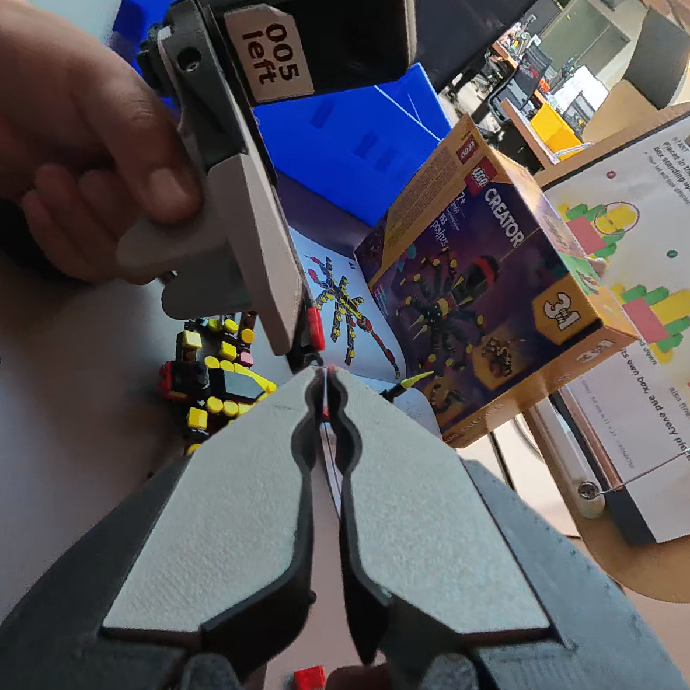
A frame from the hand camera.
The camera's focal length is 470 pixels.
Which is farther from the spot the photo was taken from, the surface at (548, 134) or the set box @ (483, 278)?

The surface at (548, 134) is deeper.

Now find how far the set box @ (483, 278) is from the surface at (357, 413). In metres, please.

Close to 0.240 metres.

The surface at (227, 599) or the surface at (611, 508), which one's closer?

It's the surface at (227, 599).

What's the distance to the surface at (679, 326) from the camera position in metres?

That's 0.339 metres.

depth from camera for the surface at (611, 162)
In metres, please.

About 0.416 metres from the camera.

